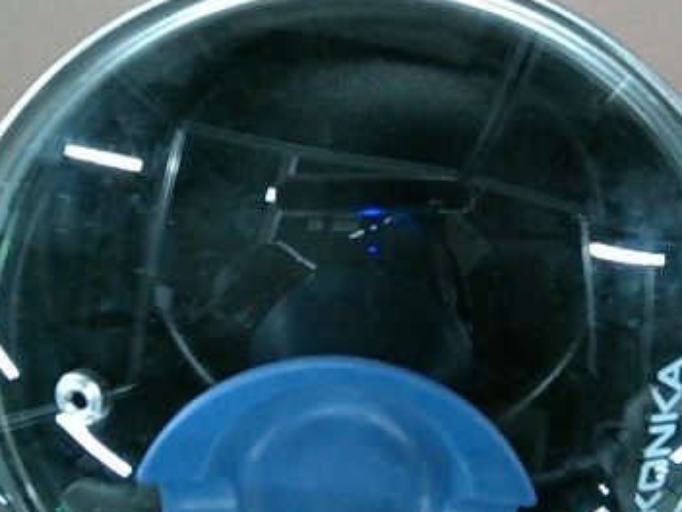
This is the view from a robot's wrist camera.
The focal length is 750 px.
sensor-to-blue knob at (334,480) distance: 128 mm
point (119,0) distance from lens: 230 mm
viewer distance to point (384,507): 127 mm
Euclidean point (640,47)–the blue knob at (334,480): 172 mm
